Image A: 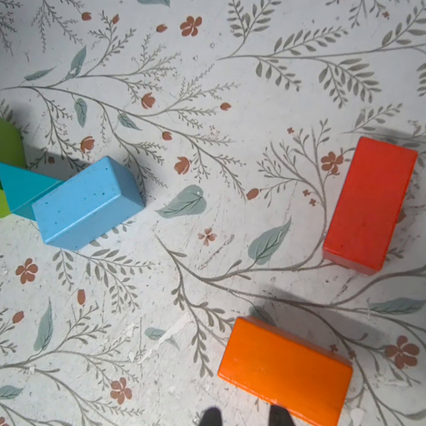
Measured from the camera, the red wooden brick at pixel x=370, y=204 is 16.7cm away.
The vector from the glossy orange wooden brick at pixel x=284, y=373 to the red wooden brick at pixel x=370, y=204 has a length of 8.8cm.
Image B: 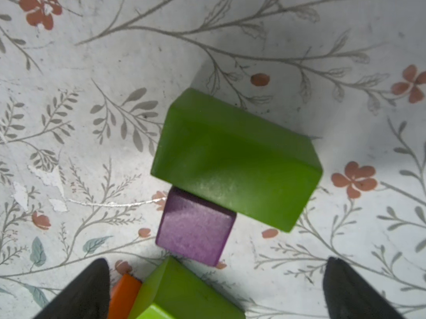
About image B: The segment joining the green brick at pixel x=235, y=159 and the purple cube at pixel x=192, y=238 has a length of 4.0cm.
